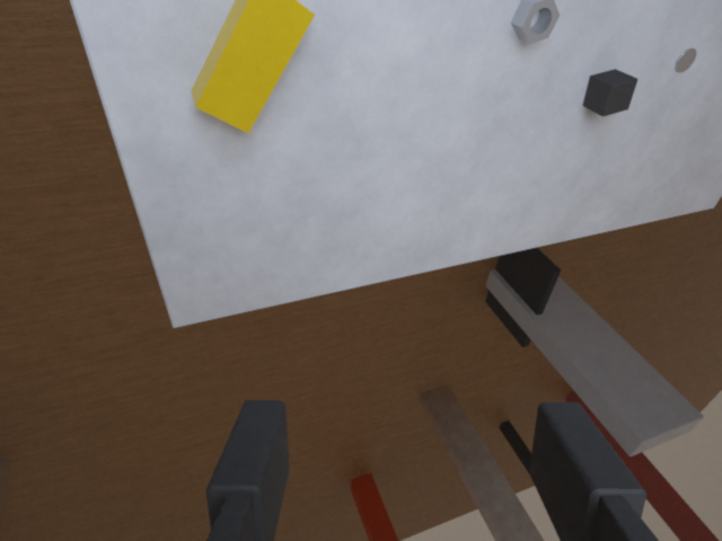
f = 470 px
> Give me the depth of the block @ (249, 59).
approximately 31.4 centimetres
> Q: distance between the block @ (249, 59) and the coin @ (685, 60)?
approximately 47.0 centimetres
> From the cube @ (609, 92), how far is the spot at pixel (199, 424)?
approximately 209.9 centimetres
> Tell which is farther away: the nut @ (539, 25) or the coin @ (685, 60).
the coin
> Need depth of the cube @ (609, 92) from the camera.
approximately 45.2 centimetres
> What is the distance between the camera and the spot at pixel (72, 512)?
approximately 217.2 centimetres
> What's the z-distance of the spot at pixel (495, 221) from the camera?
approximately 55.6 centimetres
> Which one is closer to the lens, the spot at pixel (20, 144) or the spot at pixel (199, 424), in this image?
the spot at pixel (20, 144)
